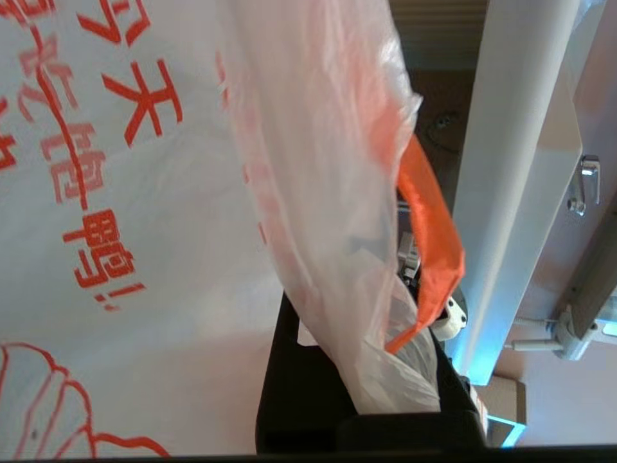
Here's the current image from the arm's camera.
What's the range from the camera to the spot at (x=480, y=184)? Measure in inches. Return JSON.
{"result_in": 19.2}

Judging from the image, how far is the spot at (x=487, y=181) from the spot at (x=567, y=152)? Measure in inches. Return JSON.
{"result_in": 3.3}

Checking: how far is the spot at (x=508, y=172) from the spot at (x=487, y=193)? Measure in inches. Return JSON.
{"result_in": 1.4}

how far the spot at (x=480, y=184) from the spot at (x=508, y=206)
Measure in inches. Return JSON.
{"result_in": 1.9}

